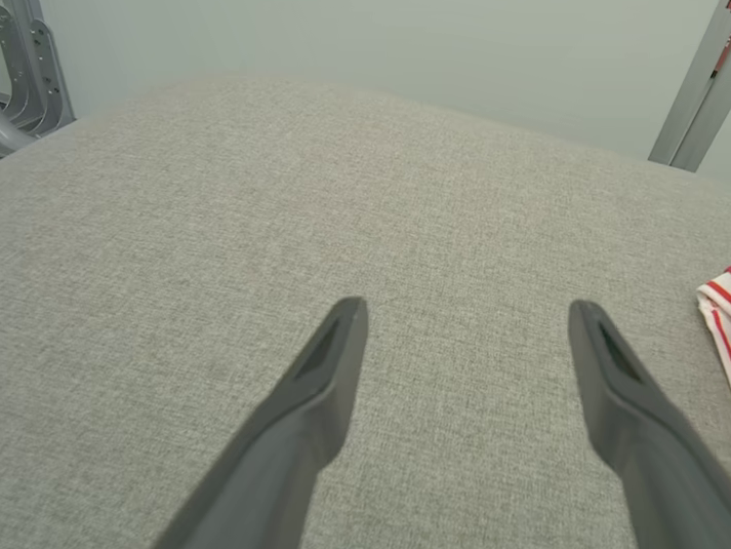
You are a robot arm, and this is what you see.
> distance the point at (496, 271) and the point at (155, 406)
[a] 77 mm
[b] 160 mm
b
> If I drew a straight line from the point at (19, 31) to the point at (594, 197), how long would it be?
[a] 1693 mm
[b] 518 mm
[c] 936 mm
c
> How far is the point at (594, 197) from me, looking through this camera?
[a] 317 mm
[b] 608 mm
a
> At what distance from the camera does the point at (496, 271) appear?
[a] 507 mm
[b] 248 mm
b
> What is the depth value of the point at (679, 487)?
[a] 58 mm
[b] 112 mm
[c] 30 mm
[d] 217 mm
a
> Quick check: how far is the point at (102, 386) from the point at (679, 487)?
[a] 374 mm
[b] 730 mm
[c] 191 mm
c
